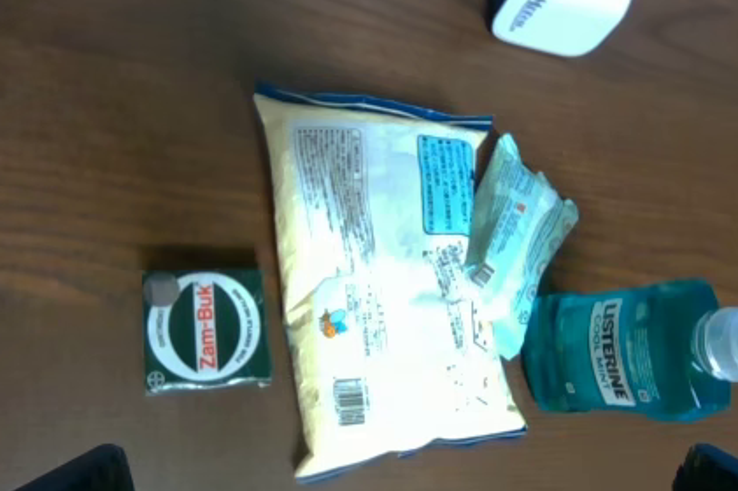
[request] As seen in the frame, should the packet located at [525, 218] be carried up or down to reach the small green square tin box located at [205, 304]?
[reply] down
[request] To get to the small green square tin box located at [205, 304], must the packet move right or left in the picture?
[reply] left
[request] To get to the white snack bag located at [372, 156] in this view, which way must the packet slide, left or right?
[reply] left
[request] Toward the white snack bag located at [372, 156] in the image: is the small green square tin box located at [205, 304] moved up or down?
[reply] up
[request] I need to know whether the small green square tin box located at [205, 304] is too wide for fingers that open to 41 mm. Is it? True or false?
[reply] true
